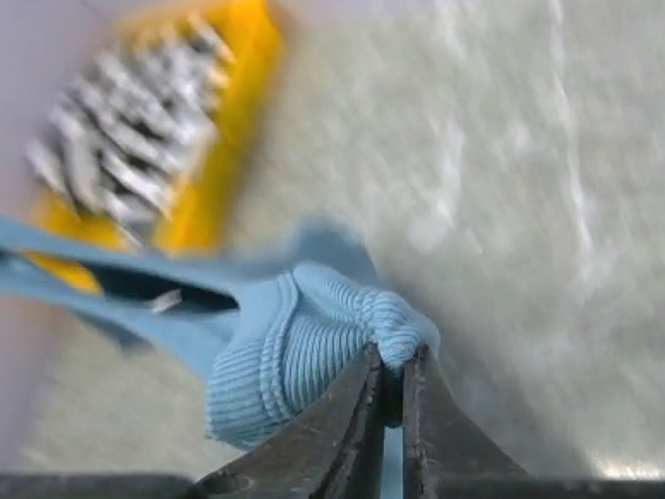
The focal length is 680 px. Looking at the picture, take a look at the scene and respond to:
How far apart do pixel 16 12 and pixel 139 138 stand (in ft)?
0.73

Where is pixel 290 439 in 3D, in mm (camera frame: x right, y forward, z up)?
(-6, 93, -26)

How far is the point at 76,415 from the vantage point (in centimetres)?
74.6

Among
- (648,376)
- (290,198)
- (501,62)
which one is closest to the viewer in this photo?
(648,376)

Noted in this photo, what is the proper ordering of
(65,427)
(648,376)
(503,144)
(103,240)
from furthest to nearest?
(103,240)
(65,427)
(503,144)
(648,376)

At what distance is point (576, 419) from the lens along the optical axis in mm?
429

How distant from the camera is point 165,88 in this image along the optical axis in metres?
0.82

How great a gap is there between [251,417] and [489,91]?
0.51 m

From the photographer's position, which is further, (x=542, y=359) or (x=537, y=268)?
(x=537, y=268)

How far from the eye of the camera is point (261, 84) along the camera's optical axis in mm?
796

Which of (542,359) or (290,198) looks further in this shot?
(290,198)

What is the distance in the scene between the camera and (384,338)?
14.6cm

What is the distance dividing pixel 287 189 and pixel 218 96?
131 mm

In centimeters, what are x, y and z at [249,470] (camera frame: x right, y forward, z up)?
(-1.0, 8.2, -2.7)

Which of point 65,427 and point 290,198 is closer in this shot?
point 290,198

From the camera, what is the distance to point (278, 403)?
160mm

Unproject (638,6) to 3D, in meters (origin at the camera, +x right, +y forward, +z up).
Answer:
(0.259, 0.552, 0.208)

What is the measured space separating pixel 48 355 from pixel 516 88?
2.041ft

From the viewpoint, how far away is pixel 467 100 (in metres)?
0.62

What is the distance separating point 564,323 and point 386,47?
1.264 feet

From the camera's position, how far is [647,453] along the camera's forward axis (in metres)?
0.39

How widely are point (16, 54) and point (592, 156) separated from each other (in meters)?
0.68

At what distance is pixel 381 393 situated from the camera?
0.12 m
